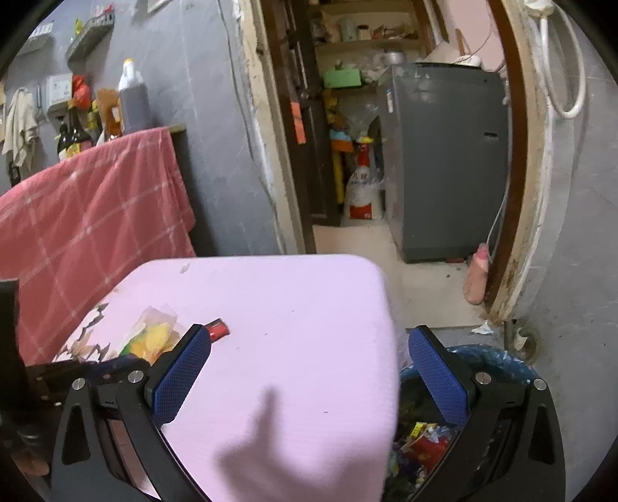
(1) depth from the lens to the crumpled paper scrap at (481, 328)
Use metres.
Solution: Its depth is about 0.634 metres.
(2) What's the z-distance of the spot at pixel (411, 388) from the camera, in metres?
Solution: Roughly 0.258 metres.
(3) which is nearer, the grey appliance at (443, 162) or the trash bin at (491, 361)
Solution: The trash bin sits closer.
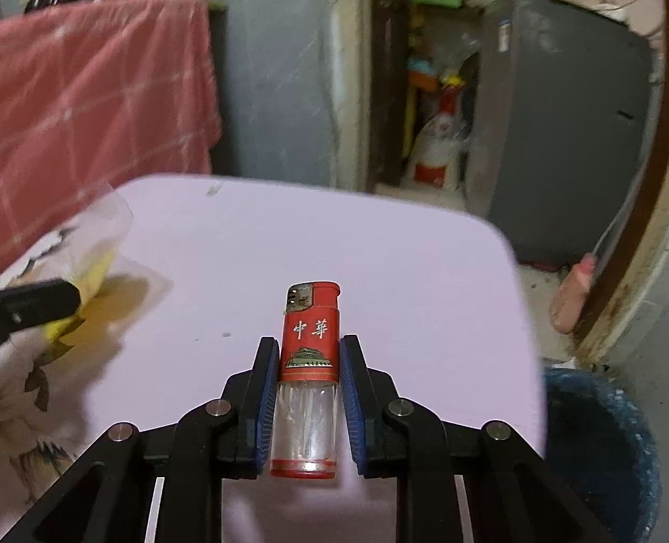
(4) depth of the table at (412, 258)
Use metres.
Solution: Its depth is about 0.228 metres.
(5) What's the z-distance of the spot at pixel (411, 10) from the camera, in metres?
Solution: Roughly 1.039 metres.
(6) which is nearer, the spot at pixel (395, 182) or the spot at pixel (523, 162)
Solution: The spot at pixel (523, 162) sits closer.
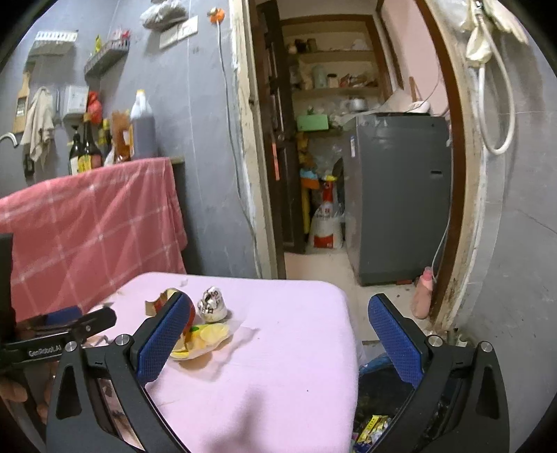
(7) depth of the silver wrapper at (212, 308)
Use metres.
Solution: Its depth is about 0.248 metres.
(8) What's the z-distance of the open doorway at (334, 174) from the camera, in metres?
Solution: Roughly 1.440 metres.
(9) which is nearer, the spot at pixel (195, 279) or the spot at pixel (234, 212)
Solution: The spot at pixel (195, 279) sits closer.
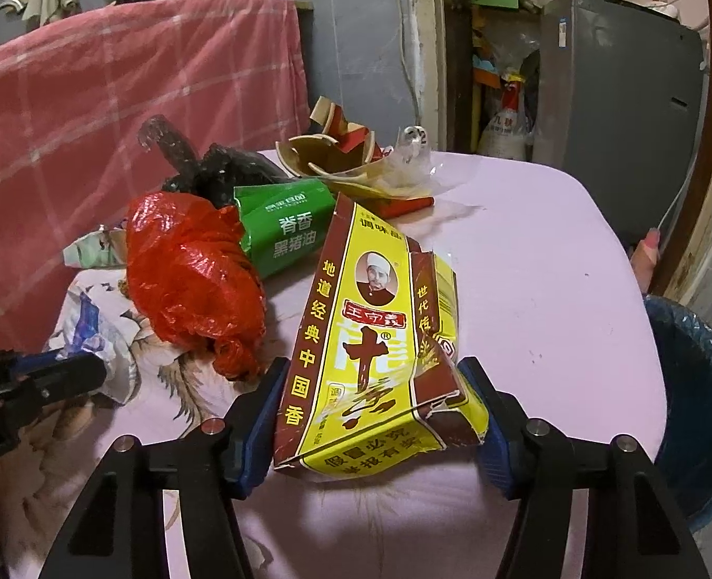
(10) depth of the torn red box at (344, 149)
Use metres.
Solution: Its depth is about 0.194 metres.
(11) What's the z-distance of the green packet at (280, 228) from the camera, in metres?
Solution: Roughly 0.155 metres.
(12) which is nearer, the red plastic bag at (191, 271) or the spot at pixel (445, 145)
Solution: The red plastic bag at (191, 271) sits closer.
